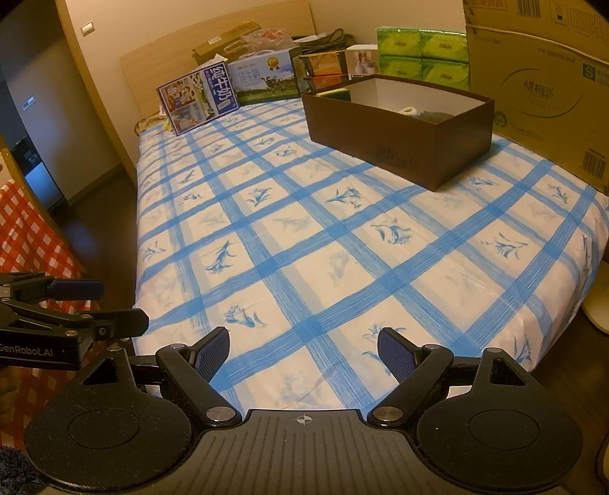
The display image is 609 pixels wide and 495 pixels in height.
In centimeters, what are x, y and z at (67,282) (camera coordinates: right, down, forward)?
(-20.0, 1.7, 18.0)

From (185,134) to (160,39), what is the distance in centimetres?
96.4

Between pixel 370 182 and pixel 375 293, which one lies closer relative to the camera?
pixel 375 293

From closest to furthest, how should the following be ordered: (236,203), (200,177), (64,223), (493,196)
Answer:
(493,196)
(236,203)
(200,177)
(64,223)

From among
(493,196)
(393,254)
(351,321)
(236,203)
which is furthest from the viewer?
(236,203)

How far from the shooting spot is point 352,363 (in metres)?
0.26

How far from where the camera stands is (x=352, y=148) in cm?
52.5

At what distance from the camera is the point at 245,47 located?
3.870ft

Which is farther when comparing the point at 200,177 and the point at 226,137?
the point at 226,137

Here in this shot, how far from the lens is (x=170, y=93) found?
83.8 centimetres

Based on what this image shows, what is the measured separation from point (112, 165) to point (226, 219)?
2.73 metres

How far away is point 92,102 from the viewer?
48.38 inches

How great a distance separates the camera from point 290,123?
0.74 metres

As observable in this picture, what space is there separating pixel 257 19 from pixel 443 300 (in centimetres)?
200.6

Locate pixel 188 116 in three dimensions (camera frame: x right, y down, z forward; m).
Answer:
(-0.439, -0.556, 0.929)

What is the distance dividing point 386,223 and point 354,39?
158.9 centimetres

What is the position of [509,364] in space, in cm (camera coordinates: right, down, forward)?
(6.5, 3.2, 6.9)

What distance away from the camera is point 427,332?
266mm

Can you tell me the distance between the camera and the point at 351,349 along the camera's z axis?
273mm

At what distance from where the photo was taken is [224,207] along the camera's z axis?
19.71 inches

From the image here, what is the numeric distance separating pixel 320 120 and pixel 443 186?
0.951 ft

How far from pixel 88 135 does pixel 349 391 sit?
3.02m
